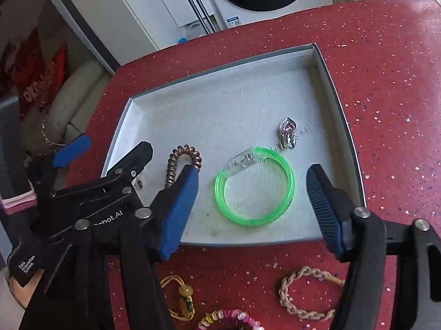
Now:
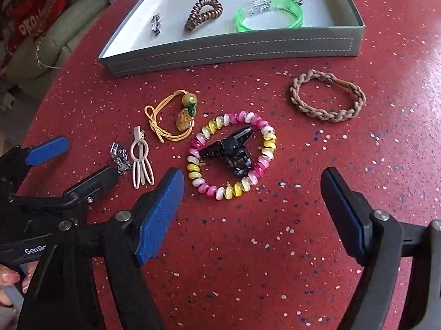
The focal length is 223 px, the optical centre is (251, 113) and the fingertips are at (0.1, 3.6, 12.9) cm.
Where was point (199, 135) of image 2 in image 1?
[200, 325]
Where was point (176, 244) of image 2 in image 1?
out of view
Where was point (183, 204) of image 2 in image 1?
out of view
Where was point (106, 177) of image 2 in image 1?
out of view
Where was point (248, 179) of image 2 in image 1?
out of view
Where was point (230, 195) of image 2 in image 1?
out of view
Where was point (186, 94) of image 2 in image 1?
[181, 286]
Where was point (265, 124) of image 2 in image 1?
[256, 324]
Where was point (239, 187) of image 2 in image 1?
out of view
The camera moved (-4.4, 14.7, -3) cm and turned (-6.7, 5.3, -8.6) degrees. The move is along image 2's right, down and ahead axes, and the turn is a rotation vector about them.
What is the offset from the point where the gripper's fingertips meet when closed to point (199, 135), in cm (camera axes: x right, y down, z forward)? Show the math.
Same point in image 1: (200, 325)
Lens distortion: too large to triangulate
Depth by eye ~ 17.0 cm
Right of the camera = (x - centre x) * depth / focal length = (199 - 251) * 17.0 / 223 = -4.0 cm
Down from the camera = (y - centre y) * depth / focal length = (135 - 113) * 17.0 / 223 = 1.7 cm
From the fingertips = (right, down, depth) - fingertips = (-4.0, 1.7, 17.0) - (0.1, 3.6, 12.9) = (-4.1, -1.9, 4.1) cm
Between the fingers? no
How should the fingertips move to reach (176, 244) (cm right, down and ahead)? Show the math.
Same point in image 1: out of view, so can't triangulate
Depth by eye ~ 13.2 cm
Right of the camera ~ -5.3 cm
Down from the camera ~ 9.4 cm
From the fingertips = (right, down, depth) - fingertips = (-5.3, 9.4, 13.2) - (0.1, 3.6, 12.9) = (-5.4, 5.8, 0.3) cm
Between the fingers? no
